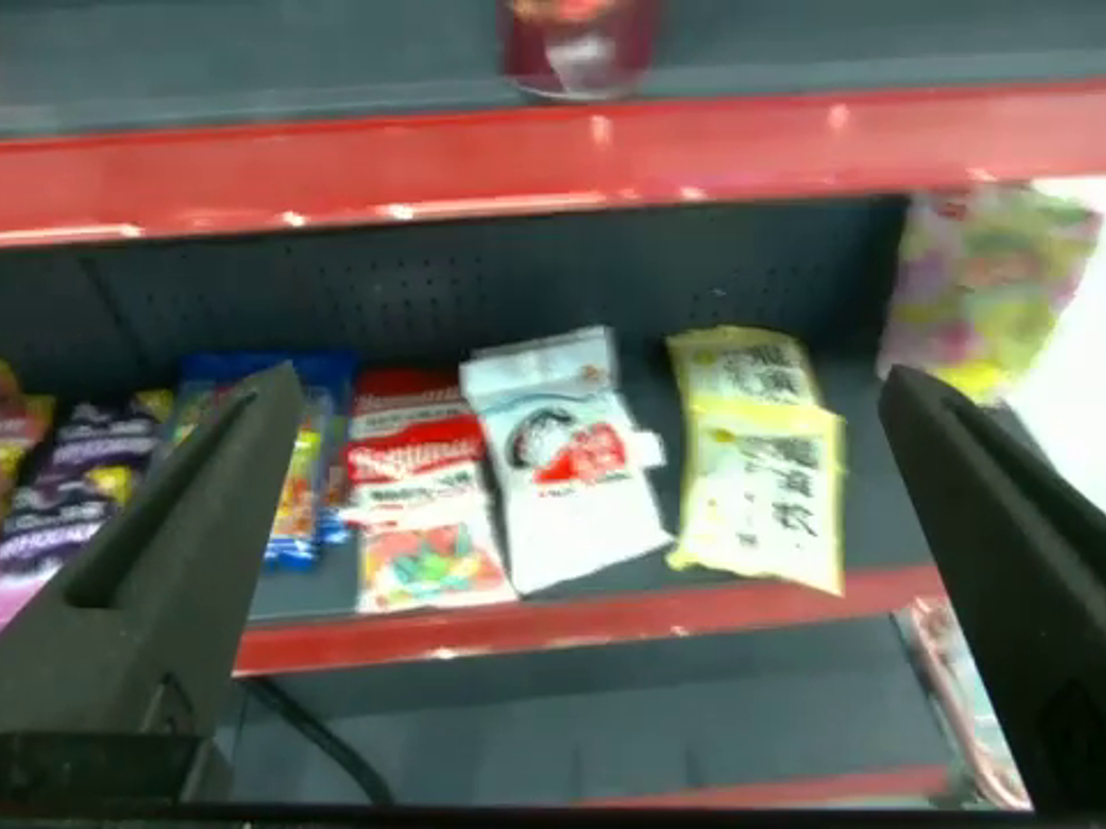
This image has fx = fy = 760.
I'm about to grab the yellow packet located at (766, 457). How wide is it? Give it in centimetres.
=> 13.1
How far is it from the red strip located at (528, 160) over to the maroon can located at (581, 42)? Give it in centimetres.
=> 4.8
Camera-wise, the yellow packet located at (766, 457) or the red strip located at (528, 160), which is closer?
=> red strip
